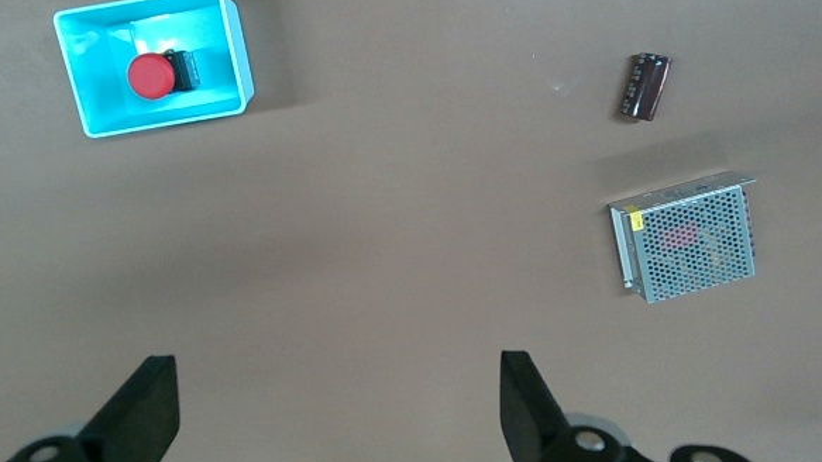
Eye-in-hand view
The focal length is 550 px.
Prompt: What horizontal-and-vertical displacement aligns the gripper with the red button?
A: right by 7 inches / down by 4 inches
B: right by 7 inches / up by 4 inches
C: left by 7 inches / down by 4 inches
D: left by 7 inches / up by 4 inches
Response: D

